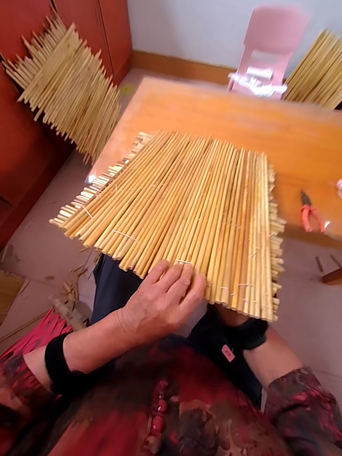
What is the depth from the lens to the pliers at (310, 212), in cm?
56.4
